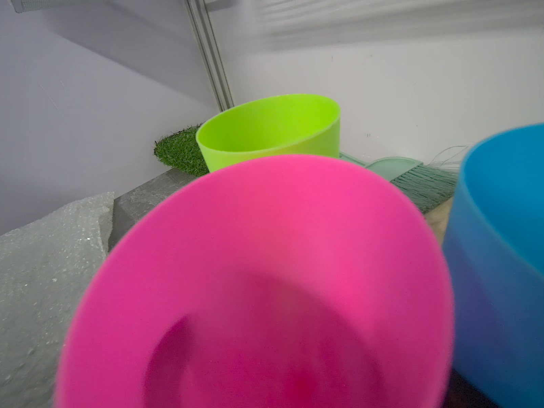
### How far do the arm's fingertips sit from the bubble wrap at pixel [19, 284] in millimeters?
The fingertips are 399 mm from the bubble wrap at pixel [19, 284].

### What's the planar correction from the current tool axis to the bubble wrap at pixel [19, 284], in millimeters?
Aligning the claw with the bubble wrap at pixel [19, 284] in the tool frame takes 341 mm left and 139 mm down.

